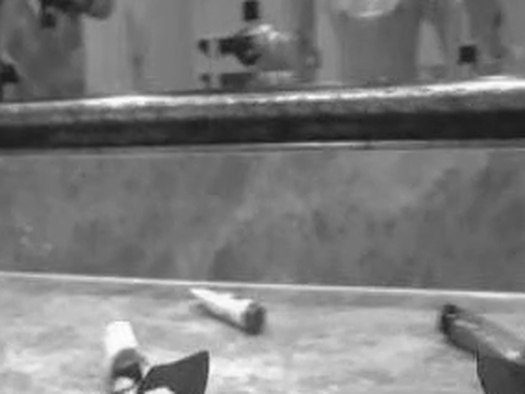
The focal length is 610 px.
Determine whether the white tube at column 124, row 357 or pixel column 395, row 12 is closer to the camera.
white tube at column 124, row 357
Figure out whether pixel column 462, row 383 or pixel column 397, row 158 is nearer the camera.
pixel column 462, row 383
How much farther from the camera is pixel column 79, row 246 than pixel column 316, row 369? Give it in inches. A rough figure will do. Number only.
11
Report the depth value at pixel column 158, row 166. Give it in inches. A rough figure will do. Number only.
30
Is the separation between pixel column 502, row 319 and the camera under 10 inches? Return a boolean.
false
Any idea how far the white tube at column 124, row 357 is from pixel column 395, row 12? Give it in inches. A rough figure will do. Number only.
41
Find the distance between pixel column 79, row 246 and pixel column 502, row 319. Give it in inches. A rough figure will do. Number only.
21
